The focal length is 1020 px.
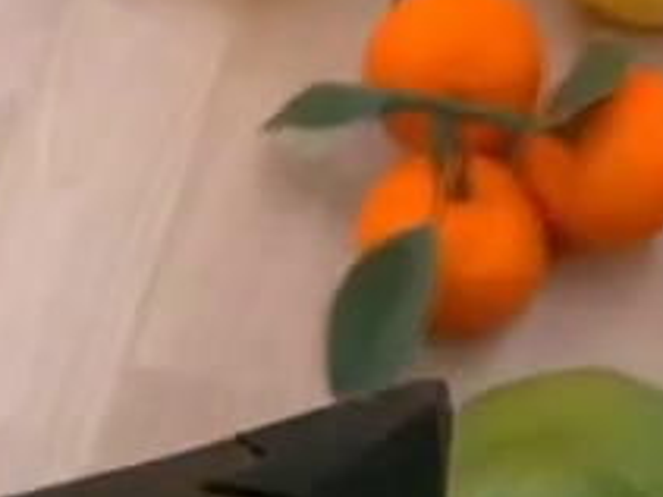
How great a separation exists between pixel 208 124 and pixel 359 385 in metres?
0.094

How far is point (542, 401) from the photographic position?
171 mm

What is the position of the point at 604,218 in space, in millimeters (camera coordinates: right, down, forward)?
(63, -7, 227)

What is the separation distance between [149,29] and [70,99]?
29mm

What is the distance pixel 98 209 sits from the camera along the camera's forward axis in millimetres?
275

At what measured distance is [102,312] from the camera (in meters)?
0.261

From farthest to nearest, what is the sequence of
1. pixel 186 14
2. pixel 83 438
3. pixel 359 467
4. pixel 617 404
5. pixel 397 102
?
1. pixel 186 14
2. pixel 83 438
3. pixel 397 102
4. pixel 617 404
5. pixel 359 467

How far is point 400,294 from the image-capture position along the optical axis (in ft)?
0.710

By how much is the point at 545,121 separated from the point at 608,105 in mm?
22

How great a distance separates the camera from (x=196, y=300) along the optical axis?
0.260 metres

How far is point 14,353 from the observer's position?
0.259 m

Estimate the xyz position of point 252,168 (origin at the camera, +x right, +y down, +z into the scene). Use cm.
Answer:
(-1.9, -2.1, 27.5)

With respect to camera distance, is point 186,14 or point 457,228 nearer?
point 457,228

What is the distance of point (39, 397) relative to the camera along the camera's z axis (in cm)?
25.3

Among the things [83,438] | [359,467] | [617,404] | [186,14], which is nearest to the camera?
[359,467]

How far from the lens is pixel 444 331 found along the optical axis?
0.233 metres

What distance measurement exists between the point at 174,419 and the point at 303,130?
0.083m

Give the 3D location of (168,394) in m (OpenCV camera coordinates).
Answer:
(-0.037, 0.034, 0.250)

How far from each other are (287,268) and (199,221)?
2.7cm

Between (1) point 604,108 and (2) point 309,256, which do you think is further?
(2) point 309,256

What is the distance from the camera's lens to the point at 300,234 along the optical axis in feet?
0.869

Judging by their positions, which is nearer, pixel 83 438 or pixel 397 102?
pixel 397 102

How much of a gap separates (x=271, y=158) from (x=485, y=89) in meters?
0.066
